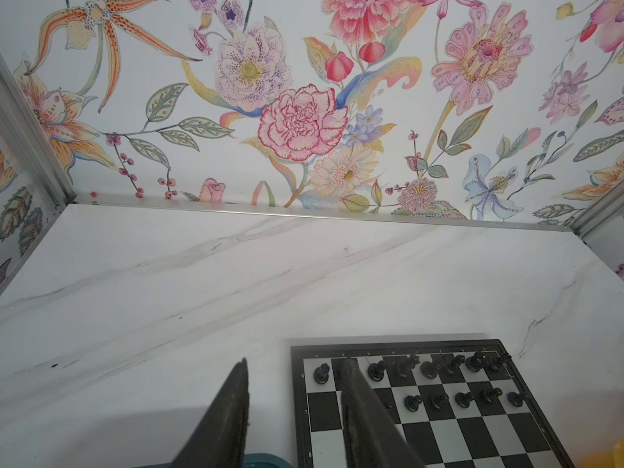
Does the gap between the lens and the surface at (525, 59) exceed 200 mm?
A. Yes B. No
A
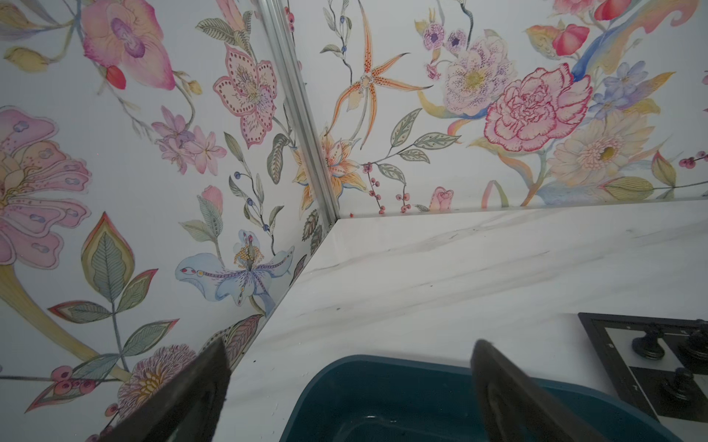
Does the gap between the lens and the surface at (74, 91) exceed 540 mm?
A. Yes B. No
B
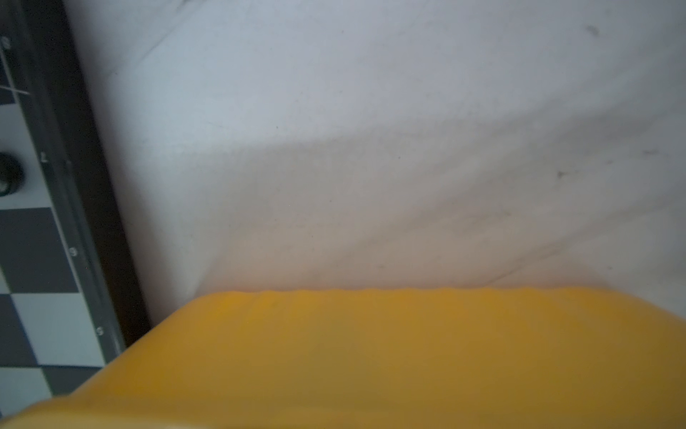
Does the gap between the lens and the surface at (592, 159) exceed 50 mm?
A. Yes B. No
A
